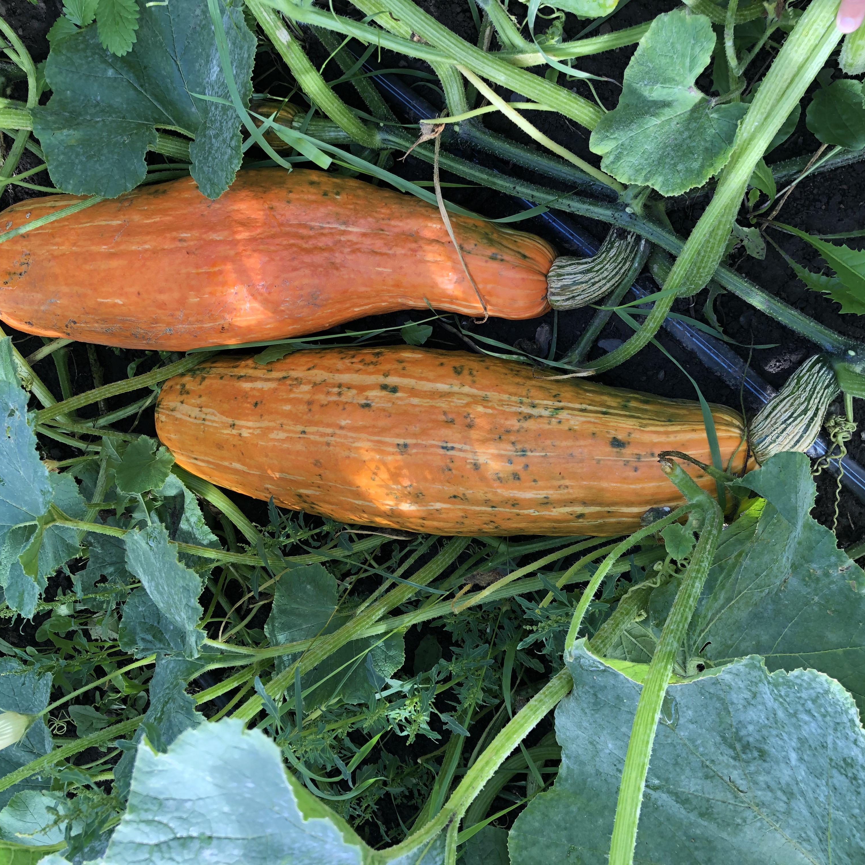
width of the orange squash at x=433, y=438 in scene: 0.12 meters
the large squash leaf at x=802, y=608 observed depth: 0.57 meters
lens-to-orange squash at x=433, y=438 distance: 0.67 meters
